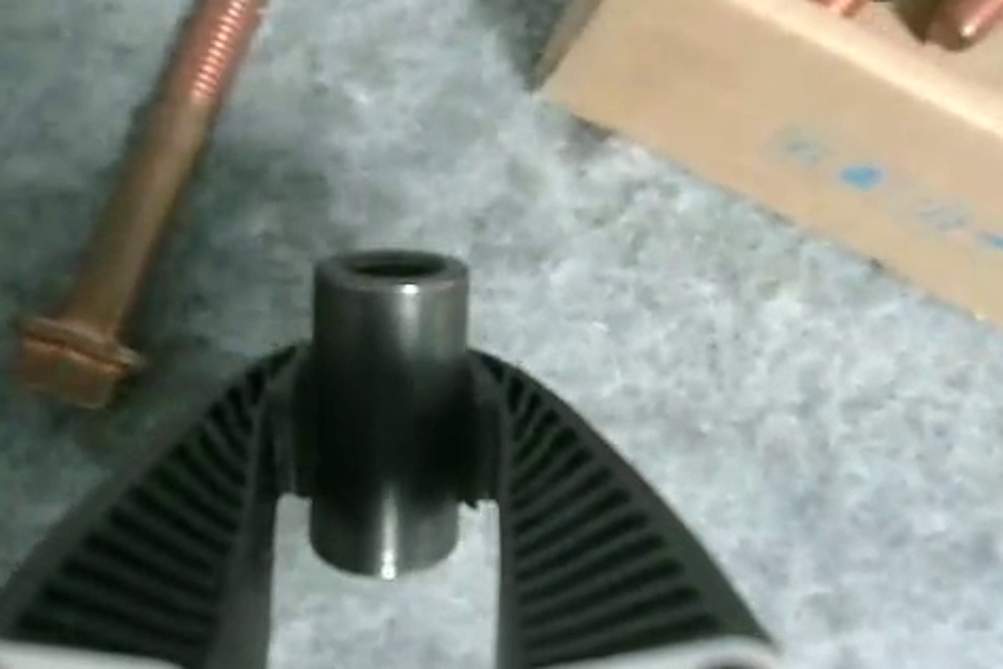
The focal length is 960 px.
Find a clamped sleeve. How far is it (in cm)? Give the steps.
Pixel: (387, 311)
Edge pixels: (374, 252), (397, 574)
Span in pixels = sqrt((397 - 374)^2 + (574 - 252)^2) = 323 px
Physical span ≈ 3.8 cm
Depth = focal length * physical span / span in pixels = 960 * 3.8 / 323 = 11.3 cm
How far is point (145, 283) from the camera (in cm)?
14.1
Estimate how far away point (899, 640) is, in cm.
14.8
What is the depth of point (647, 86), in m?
0.139
